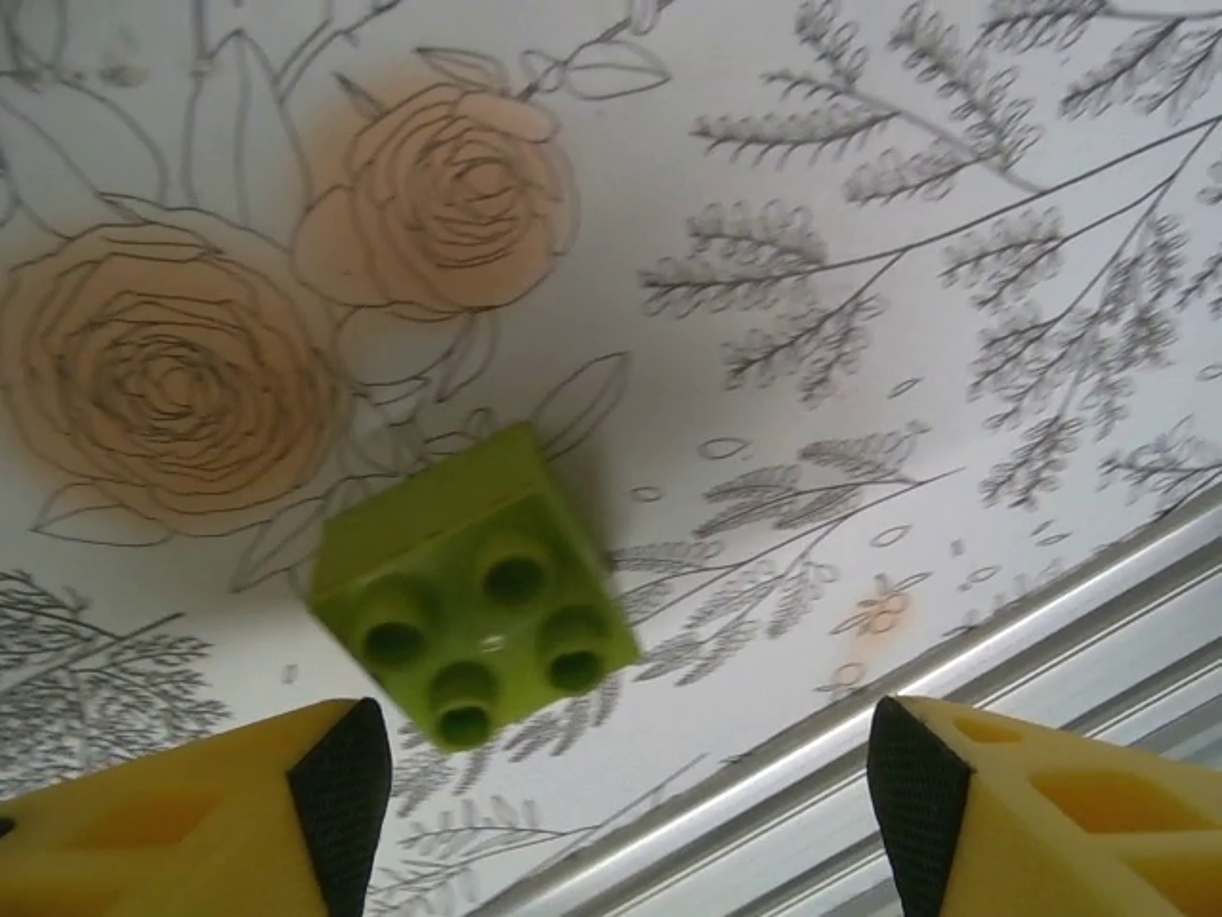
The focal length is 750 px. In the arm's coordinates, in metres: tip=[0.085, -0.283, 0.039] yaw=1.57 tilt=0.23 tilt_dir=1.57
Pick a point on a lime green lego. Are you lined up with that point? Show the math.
Lime green lego: at (474, 608)
Spot straight below the gripper: (617, 688)
Error right in the picture ≈ -0.018 m
Error up in the picture ≈ 0.015 m
Picture right, in the arm's axes = (cos(yaw), sin(yaw)) = (cos(1.57), sin(1.57)) = (0.001, 1.000)
Picture up, in the arm's axes = (-sin(yaw), cos(yaw)) = (-1.000, 0.001)
Move = error right × picture right + error up × picture up = -0.018 × (0.001, 1.000) + 0.015 × (-1.000, 0.001) = (-0.015, -0.018) m
Goal = tip + move = (0.085, -0.283) + (-0.015, -0.018) = (0.070, -0.301) m
Length of the move = √((-0.015)² + (-0.018)²) = 0.023 m
Lined up (within 0.02 m)? 0.023 ≥ 0.02, so no
